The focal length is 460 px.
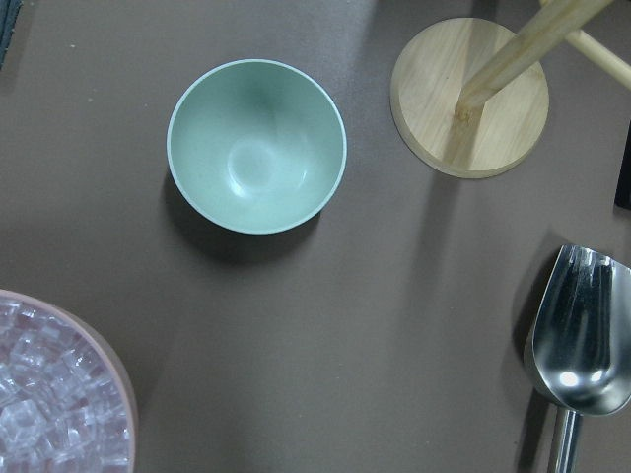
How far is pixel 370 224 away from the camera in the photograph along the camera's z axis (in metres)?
0.403

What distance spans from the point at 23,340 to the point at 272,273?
7.26 inches

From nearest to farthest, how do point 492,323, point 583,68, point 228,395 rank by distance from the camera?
1. point 228,395
2. point 492,323
3. point 583,68

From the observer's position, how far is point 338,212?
0.401 m

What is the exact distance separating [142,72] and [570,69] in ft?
1.309

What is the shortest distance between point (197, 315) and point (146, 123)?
170 millimetres

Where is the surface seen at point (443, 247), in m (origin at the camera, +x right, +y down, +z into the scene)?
(0.113, 0.011, 0.408)

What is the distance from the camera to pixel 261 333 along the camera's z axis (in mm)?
384

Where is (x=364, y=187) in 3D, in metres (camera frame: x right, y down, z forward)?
(0.042, -0.042, 0.406)

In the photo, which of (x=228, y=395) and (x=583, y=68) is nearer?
(x=228, y=395)

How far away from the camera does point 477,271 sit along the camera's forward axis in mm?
410

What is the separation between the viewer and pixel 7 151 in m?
0.376

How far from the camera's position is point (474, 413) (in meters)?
0.397

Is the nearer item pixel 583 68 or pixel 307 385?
pixel 307 385

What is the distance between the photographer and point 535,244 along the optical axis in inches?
16.47

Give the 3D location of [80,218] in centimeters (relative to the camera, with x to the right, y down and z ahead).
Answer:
(-19.6, -1.4, 37.7)

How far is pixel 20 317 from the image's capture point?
298 millimetres

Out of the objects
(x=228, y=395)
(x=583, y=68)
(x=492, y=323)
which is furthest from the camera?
(x=583, y=68)

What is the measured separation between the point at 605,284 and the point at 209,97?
0.375 m

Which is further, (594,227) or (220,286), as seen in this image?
(594,227)

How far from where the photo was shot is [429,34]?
416 mm

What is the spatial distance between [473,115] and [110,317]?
0.359m

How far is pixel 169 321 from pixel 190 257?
55 mm
